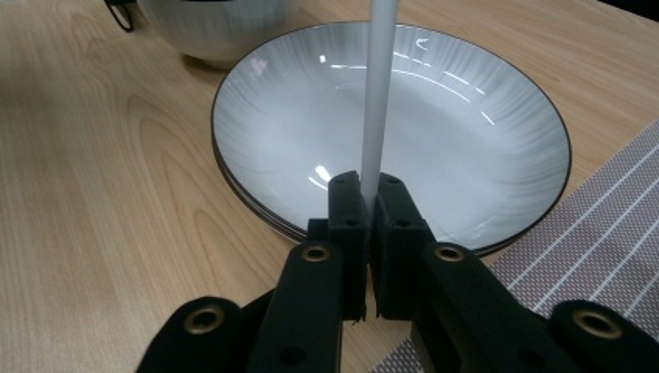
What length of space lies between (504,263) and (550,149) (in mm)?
60

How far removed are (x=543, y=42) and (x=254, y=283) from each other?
329 mm

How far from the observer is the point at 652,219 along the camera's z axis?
0.601ft

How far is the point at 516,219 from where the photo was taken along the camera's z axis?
142mm

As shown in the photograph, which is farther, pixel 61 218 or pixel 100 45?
pixel 100 45

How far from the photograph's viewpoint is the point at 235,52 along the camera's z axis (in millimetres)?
229

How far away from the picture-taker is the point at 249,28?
21.5 centimetres

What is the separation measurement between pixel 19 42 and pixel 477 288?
1.231 feet

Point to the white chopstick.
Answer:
(378,94)

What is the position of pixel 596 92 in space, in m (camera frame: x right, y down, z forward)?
(0.207, -0.072, 0.259)

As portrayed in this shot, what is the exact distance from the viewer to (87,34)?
0.286m

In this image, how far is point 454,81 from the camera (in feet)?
0.729

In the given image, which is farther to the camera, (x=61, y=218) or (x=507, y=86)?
(x=507, y=86)

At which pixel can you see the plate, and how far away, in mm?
(498,146), 192 mm

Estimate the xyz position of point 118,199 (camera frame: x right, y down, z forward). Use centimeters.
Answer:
(-11.2, 0.7, 18.0)

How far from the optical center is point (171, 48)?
0.277m

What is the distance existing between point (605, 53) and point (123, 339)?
0.409 m

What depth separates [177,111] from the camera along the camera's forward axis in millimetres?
227

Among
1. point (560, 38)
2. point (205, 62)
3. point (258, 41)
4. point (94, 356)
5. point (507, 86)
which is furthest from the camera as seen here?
point (560, 38)
